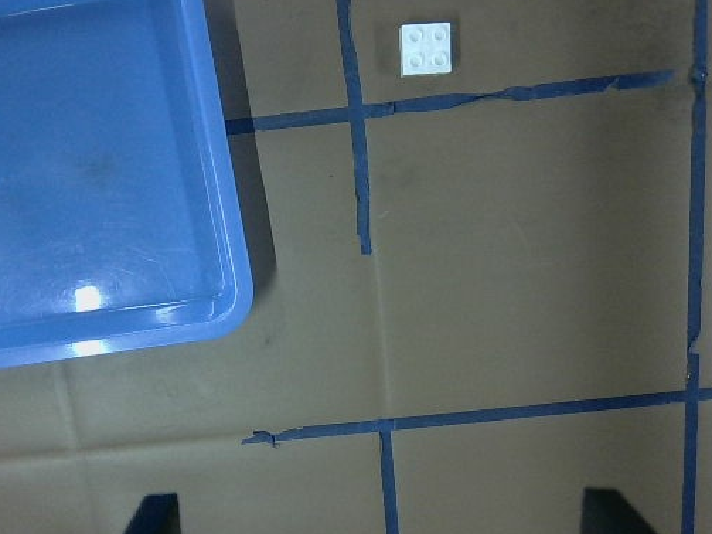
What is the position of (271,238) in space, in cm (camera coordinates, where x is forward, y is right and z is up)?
(48.1, -6.2, 2.1)

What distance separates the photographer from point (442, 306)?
0.50m

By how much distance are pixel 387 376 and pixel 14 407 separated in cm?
29.3

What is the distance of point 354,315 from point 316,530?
18.7 cm

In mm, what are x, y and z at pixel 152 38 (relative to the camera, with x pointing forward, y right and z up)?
(445, -139, 156)

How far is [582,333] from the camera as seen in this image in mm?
505

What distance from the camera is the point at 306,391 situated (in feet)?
1.67

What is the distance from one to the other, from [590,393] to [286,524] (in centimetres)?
26.4

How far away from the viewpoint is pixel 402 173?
0.47 meters

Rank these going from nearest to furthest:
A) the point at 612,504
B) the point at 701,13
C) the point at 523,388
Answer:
the point at 612,504 < the point at 701,13 < the point at 523,388

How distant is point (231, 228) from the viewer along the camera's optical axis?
445 mm

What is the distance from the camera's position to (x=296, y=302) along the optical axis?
49.2 cm

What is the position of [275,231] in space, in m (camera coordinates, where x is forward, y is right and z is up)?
(0.479, -0.059, 0.026)

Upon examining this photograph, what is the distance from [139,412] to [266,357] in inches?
4.38

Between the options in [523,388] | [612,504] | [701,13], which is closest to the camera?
[612,504]

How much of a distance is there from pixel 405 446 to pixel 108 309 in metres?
0.25

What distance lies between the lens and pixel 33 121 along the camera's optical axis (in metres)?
0.46

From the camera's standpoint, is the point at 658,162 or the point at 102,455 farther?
the point at 102,455

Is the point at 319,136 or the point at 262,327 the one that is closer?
the point at 319,136

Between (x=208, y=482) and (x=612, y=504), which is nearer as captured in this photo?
(x=612, y=504)

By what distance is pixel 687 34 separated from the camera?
17.97 inches

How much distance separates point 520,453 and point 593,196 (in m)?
0.21

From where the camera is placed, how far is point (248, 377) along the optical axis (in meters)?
0.51
